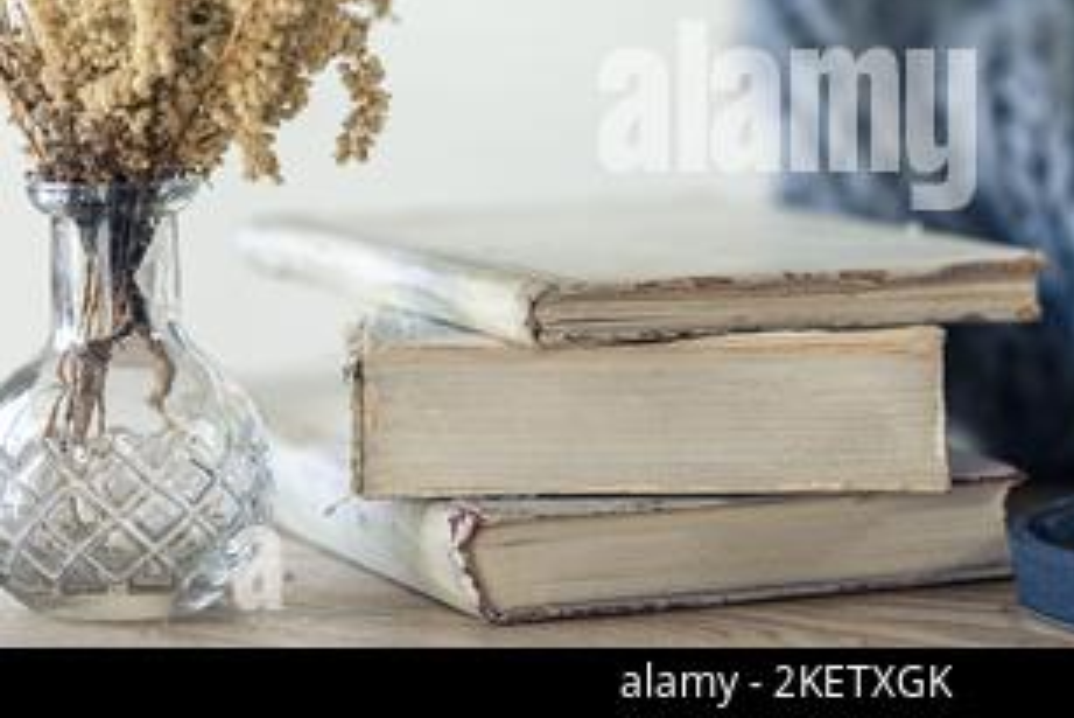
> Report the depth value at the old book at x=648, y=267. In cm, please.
around 121 centimetres
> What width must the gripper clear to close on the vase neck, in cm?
around 3 centimetres
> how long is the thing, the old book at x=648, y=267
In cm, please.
around 22 centimetres
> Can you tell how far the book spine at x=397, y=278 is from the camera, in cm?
around 127 centimetres
